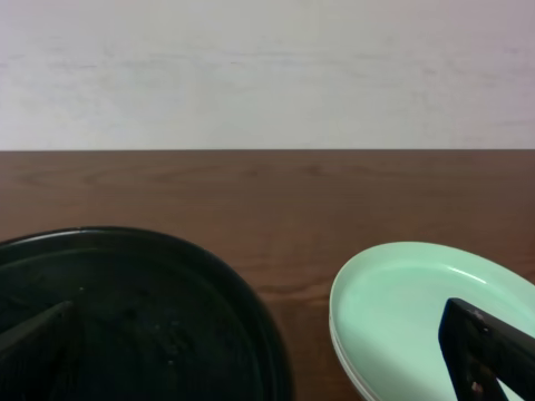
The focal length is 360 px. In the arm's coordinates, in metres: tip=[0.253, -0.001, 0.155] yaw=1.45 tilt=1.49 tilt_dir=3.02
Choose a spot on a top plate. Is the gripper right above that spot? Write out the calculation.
Top plate: pixel (397, 282)
Going straight down, the gripper lands: below the picture
Error right in the picture ≈ 0.118 m
Error up in the picture ≈ 0.170 m
Picture right, in the arm's axes = (cos(yaw), sin(yaw)) = (cos(1.45), sin(1.45)) = (0.121, 0.993)
Picture up, in the arm's axes = (-sin(yaw), cos(yaw)) = (-0.993, 0.121)
Move = error right × picture right + error up × picture up = 0.118 × (0.121, 0.993) + 0.170 × (-0.993, 0.121) = (-0.155, 0.138) m
New position = tip + move = (0.253, -0.001) + (-0.155, 0.138) = (0.098, 0.137) m
Length of the move = √((-0.155)² + 0.138²) = 0.208 m
Lined up (within 0.02 m)? 0.208 ≥ 0.02, so no
